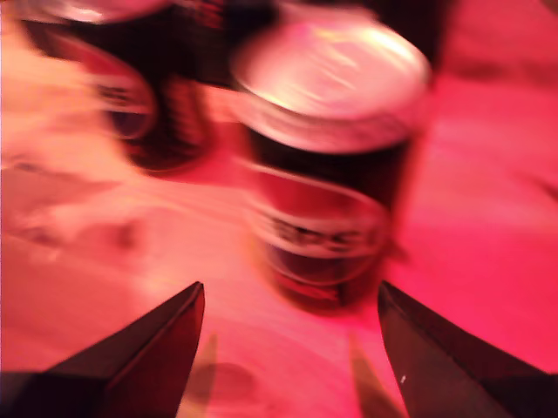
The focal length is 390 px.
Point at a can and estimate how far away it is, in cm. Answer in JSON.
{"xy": [332, 84], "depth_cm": 12.4}
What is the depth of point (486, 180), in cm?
24.4
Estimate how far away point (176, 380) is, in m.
0.11
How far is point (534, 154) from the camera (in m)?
0.26
